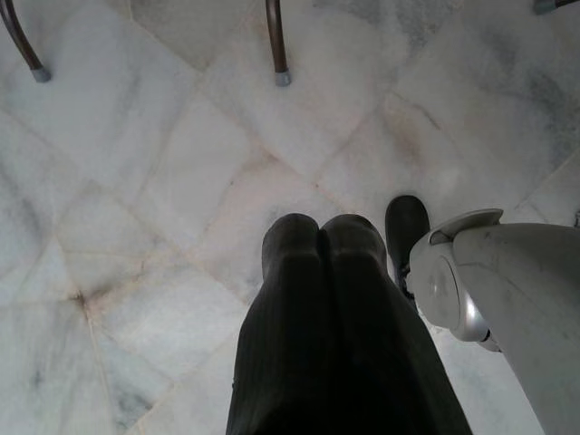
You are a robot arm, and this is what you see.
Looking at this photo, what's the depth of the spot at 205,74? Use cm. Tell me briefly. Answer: Roughly 64.5 centimeters.
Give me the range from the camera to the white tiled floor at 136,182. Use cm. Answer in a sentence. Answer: I'd say 67.7 centimeters.
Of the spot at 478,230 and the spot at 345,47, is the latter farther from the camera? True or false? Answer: True.
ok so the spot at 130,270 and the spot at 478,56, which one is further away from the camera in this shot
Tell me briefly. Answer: The spot at 130,270, by depth.
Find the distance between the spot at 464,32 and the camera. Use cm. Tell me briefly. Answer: Somewhere near 58.9 centimeters.
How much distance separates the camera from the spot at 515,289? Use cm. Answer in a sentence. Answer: It's 18.2 centimeters away.
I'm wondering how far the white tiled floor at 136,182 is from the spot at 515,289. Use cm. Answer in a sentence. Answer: My estimate is 64.1 centimeters.
